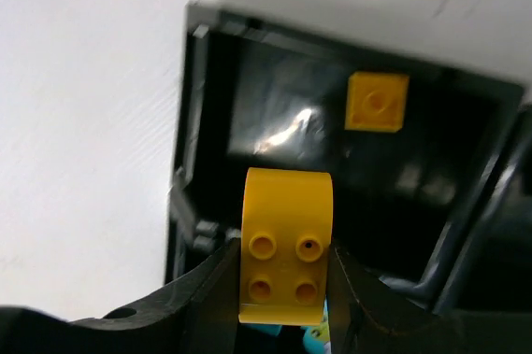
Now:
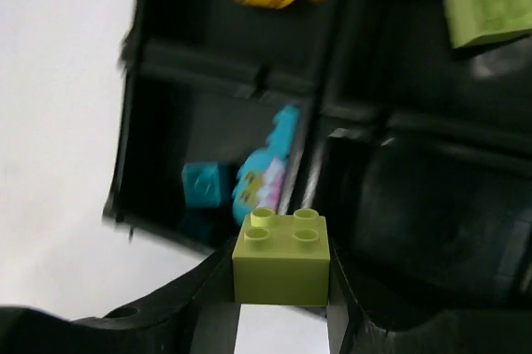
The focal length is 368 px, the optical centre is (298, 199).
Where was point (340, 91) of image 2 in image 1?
[452, 300]
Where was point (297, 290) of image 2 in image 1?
moved
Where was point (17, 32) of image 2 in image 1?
out of view
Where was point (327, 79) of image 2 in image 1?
[440, 291]
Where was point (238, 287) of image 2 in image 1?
on the gripper
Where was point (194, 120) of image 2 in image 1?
hidden
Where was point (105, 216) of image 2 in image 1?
out of view
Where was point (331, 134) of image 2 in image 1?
hidden
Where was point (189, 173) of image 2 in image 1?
hidden
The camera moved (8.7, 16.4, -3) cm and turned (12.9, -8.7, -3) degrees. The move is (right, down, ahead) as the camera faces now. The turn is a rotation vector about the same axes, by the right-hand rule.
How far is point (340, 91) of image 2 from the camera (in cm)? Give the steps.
Same point in image 1: (452, 300)
Lens distortion: small
With the camera's turn undone = (452, 300) rotated by (-12.9, 8.7, 3) degrees = (534, 422)
Shift in y = 422 - 91 = 331 px
Pixels from centre = 422 - 199 = 223 px
Depth = (focal length × move down - pixels from centre × move ahead) / shift = (368 × 16.4 - 223 × (-3)) / 331 = (6035.2 - (-669)) / 331 = 6704.2 / 331 = 20.3 cm
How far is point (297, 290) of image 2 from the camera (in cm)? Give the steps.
Same point in image 1: it moved, so can't triangulate
Depth ≈ 12.2 cm
